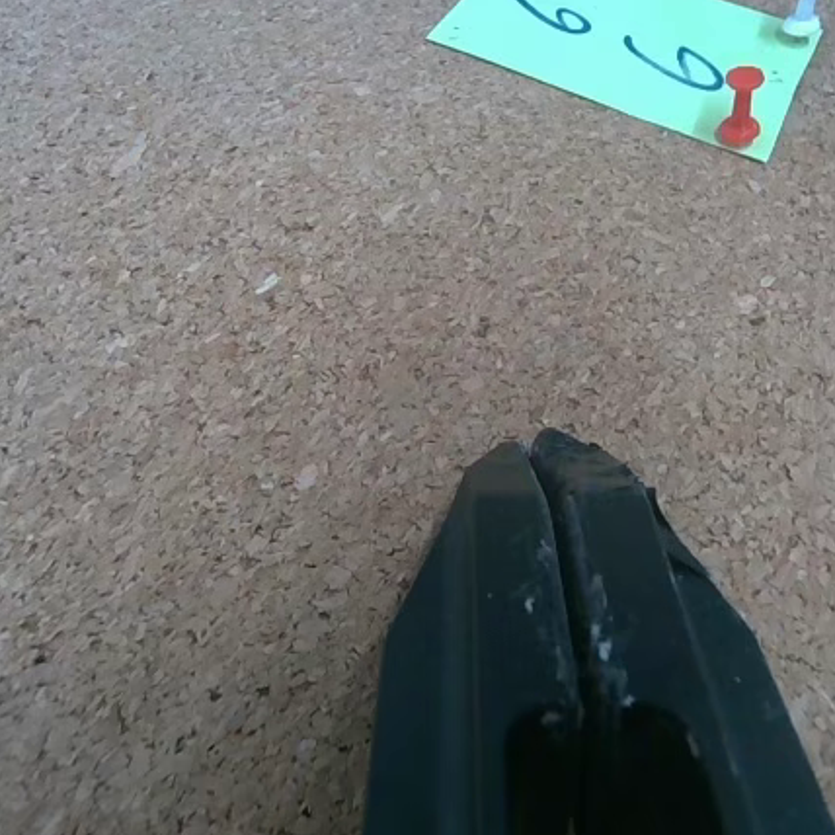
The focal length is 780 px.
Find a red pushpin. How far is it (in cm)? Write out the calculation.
Pixel: (738, 131)
Opposite edges: (737, 147), (743, 68)
Size in the image = sqrt((743 - 737)^2 + (147 - 68)^2) = 79 px
Physical size: about 1.5 cm
Distance from the camera = focal length * physical size / size in the image = 780 * 1.5 / 79 = 14.8 cm
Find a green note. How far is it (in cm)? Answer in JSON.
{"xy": [635, 43], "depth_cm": 16.8}
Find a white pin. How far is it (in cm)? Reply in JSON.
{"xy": [804, 24], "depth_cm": 16.9}
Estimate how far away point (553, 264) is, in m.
0.129
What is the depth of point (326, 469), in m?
0.106
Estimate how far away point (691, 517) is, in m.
0.104
